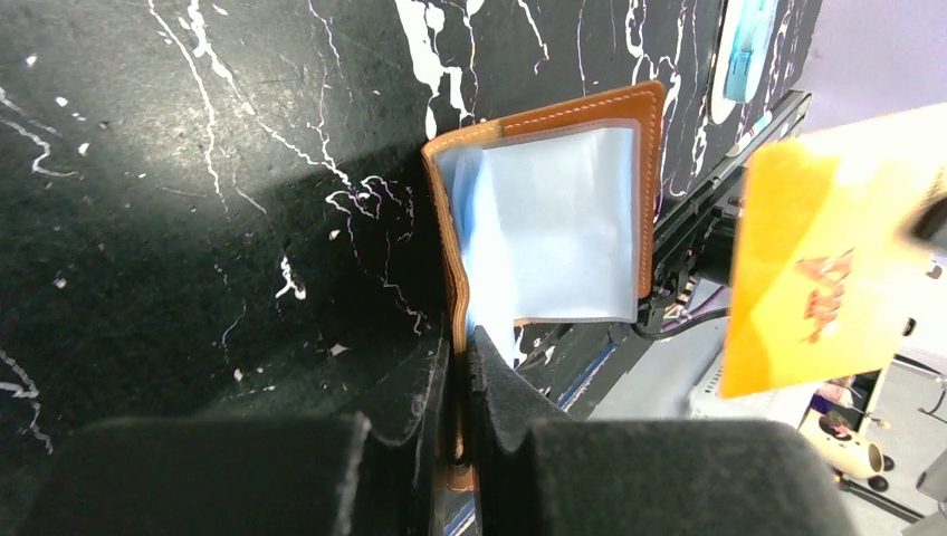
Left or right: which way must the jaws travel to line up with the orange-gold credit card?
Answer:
right
